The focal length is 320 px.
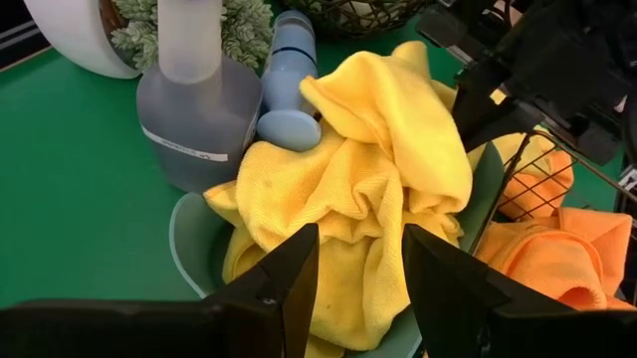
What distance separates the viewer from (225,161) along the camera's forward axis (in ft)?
0.866

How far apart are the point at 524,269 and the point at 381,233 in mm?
115

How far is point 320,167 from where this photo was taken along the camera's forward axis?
0.256 meters

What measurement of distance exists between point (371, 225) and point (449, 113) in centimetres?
10.4

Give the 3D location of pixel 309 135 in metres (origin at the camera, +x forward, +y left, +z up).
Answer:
(0.269, 0.010, 0.039)

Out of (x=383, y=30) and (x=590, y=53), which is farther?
(x=383, y=30)

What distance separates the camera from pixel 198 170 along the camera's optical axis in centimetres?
27.5

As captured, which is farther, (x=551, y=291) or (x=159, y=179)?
(x=159, y=179)

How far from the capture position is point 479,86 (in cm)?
23.7

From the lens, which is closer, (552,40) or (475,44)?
(552,40)

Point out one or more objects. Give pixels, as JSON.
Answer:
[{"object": "teal plastic tub", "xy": [189, 244]}]

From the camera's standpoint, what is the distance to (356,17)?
41.9cm

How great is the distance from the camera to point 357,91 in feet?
0.811

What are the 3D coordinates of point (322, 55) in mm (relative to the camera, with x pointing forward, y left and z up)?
(472, -2, 187)

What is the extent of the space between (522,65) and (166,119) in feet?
0.804

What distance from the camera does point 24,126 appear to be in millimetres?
331

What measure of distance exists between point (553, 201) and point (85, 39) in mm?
546

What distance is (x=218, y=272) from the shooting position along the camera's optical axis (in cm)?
29.4
